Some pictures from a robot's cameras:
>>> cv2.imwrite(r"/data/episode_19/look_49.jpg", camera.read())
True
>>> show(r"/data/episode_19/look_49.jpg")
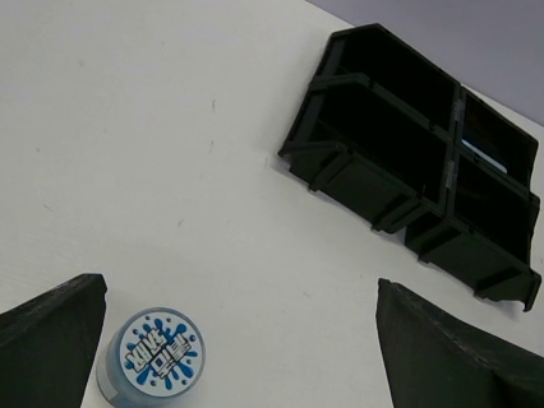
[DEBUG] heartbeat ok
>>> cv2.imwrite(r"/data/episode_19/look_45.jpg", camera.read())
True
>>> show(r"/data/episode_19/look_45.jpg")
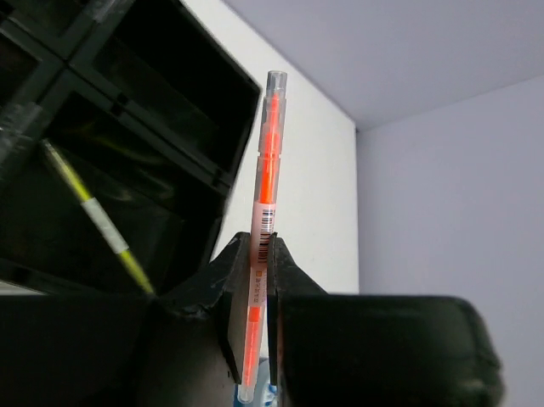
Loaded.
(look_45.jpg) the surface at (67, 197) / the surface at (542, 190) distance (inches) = 23.9
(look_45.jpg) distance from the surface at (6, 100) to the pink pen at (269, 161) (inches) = 5.7
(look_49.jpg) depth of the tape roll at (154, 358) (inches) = 13.0
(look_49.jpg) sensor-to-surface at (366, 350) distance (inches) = 19.7
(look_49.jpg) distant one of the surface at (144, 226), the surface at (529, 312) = surface at (529, 312)
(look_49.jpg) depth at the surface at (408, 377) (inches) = 4.5
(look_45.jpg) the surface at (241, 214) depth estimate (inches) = 15.6
